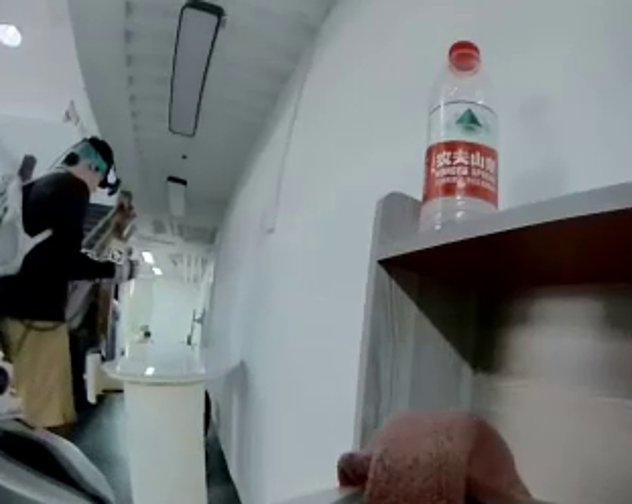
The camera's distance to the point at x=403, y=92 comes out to 556 mm.
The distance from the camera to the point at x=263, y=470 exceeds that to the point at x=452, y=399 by 688 mm.
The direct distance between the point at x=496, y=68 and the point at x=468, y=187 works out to 256 mm.
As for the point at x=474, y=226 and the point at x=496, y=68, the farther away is the point at x=496, y=68.
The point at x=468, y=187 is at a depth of 219 mm.
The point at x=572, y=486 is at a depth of 133 mm.
